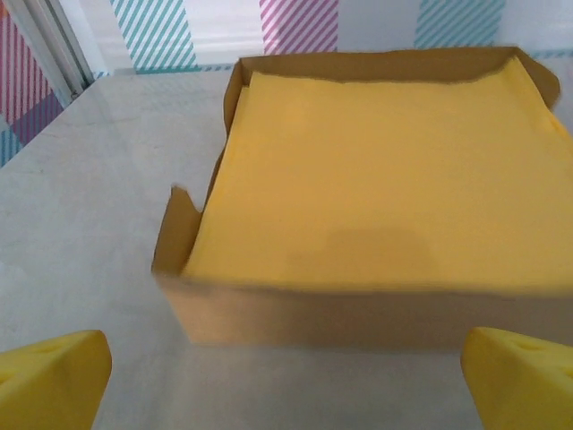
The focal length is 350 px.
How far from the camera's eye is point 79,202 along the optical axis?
0.26 m

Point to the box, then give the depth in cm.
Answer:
(269, 317), 14.2 cm

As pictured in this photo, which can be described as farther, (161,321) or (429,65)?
(429,65)

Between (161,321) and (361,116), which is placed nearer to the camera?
(161,321)

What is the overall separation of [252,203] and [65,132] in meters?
0.25

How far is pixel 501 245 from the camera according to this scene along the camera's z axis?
165 millimetres

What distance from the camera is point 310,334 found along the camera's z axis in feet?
0.50

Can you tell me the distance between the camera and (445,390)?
0.483 feet

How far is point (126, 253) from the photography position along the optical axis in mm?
216

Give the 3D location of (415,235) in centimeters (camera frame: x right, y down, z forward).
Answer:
(6.6, 0.9, 17.2)

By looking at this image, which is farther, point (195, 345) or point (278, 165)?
point (278, 165)

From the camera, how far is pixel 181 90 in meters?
0.38

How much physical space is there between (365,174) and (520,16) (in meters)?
0.33

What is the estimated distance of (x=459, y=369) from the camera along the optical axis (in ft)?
0.50

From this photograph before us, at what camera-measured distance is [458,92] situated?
25.4cm

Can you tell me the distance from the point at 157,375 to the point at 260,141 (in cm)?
15.0

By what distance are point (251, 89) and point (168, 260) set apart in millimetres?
169

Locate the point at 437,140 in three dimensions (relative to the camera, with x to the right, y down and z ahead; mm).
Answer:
(98, -48, 220)
